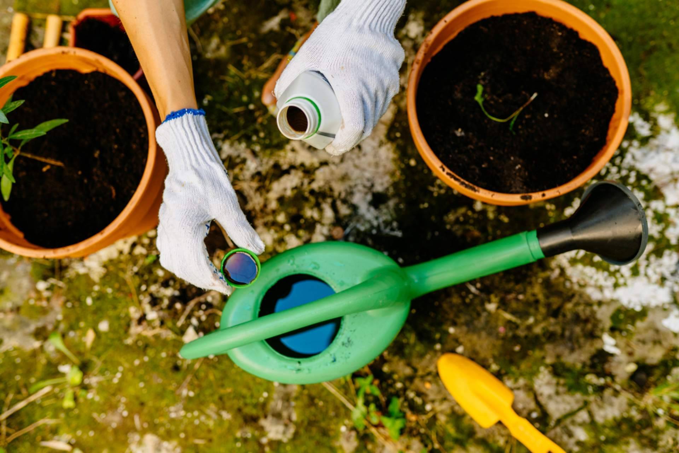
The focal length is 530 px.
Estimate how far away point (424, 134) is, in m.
0.62
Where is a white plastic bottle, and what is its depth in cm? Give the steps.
Location: (309, 111)
Opposite edges: (303, 73), (315, 147)
Size in pixels = √((315 − 303)² + (147 − 73)²) = 75 px
True size ≈ 6.6 cm
Distance from the camera = focal length × true size ÷ size in pixels = 530 × 6.6 ÷ 75 = 46.6 cm
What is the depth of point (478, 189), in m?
0.59
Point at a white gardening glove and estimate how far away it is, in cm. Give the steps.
Location: (196, 202)
Opposite edges: (184, 110), (208, 288)
Size in pixels = √((208 − 184)² + (288 − 110)²) = 180 px
True size ≈ 17.6 cm
Distance from the camera = focal length × true size ÷ size in pixels = 530 × 17.6 ÷ 180 = 51.8 cm
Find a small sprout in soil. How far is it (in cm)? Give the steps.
Location: (373, 410)
Opposite edges: (356, 378), (400, 435)
Size in pixels = √((400 − 356)² + (435 − 378)²) = 72 px
True size ≈ 9.3 cm
Distance from the camera = focal length × true size ÷ size in pixels = 530 × 9.3 ÷ 72 = 68.5 cm
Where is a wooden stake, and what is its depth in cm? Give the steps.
Location: (17, 36)
Opposite edges: (11, 60), (22, 13)
Size in pixels = √((22 − 11)² + (60 − 13)²) = 48 px
True size ≈ 6.6 cm
Distance from the camera = focal length × true size ÷ size in pixels = 530 × 6.6 ÷ 48 = 72.9 cm
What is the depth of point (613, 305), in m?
0.67
